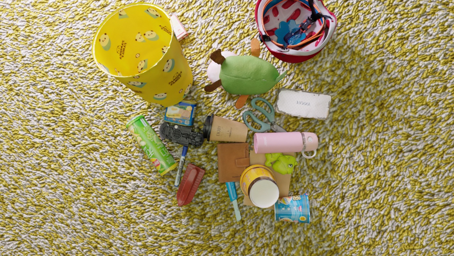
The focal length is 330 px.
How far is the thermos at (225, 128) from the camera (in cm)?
106.7
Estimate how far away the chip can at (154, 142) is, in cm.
110.8
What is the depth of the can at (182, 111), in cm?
109.5
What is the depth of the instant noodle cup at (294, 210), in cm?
105.4
